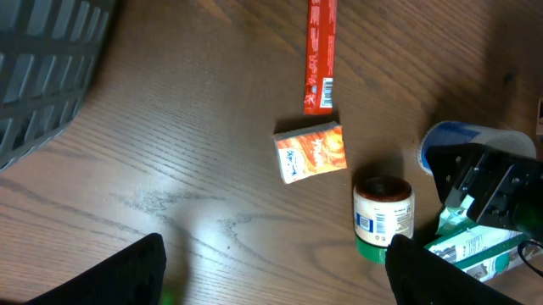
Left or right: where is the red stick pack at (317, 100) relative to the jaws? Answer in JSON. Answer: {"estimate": "right"}
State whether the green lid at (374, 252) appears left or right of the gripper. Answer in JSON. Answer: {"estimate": "right"}
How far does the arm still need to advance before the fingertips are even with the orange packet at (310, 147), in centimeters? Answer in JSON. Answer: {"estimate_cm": 19.5}
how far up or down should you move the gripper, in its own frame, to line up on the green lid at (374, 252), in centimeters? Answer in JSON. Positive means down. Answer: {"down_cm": 17.2}
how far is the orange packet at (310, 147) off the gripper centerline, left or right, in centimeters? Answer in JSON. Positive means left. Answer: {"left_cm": -3.9}
